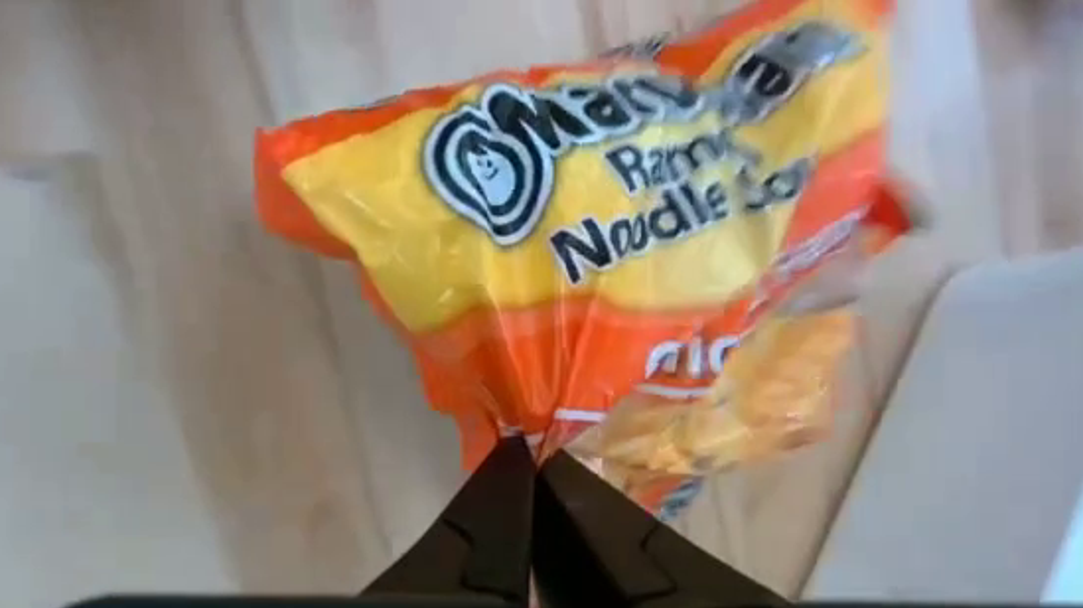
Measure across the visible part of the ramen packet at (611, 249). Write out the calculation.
Real size ≈ 5.8 cm
Edges: (565, 65), (644, 375)
Size in the image = √((644 − 565)² + (375 − 65)²) = 320 px
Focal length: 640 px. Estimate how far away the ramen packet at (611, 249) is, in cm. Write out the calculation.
Distance = focal length × real size ÷ size in the image = 640 × 5.8 ÷ 320 = 11.6 cm
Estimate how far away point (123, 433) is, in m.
0.130
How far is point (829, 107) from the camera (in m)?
0.126
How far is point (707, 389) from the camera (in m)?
0.129
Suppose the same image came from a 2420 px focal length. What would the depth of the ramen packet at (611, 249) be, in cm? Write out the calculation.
Distance = focal length × real size ÷ size in the image = 2420 × 5.8 ÷ 320 = 43.9 cm
